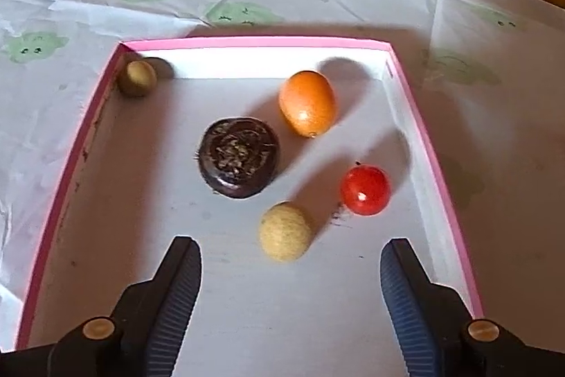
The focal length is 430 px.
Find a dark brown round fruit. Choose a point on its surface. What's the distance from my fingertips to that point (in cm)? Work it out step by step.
Where the fingertips would meet: at (288, 244), depth: about 13.1 cm
Dark brown round fruit: at (240, 149), depth: about 21.1 cm
Forward = object depth - fingertip depth = 21.1 - 13.1 = 8.0 cm
Right of the fingertips: about -2.4 cm
Down from the fingertips: about -2.7 cm
Total distance = sqrt(forward^2 + right^2 + down^2) = sqrt(8.0^2 + (-2.4)^2 + (-2.7)^2) = 8.8 cm
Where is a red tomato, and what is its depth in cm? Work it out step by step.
Position in the image: (363, 190)
Edges: (340, 189), (390, 189)
Size in the image = 390 - 340 = 50 px
Actual size: about 2.5 cm
Distance = focal length * actual size / size in the image = 430 * 2.5 / 50 = 21.5 cm
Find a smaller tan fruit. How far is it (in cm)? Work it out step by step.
Position in the image: (286, 233)
Edges: (272, 207), (297, 258)
Size in the image = sqrt((297 - 272)^2 + (258 - 207)^2) = 57 px
Actual size: about 2.6 cm
Distance = focal length * actual size / size in the image = 430 * 2.6 / 57 = 19.6 cm
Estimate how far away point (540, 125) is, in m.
0.281
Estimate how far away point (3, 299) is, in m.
0.167
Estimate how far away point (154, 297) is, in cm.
8.6
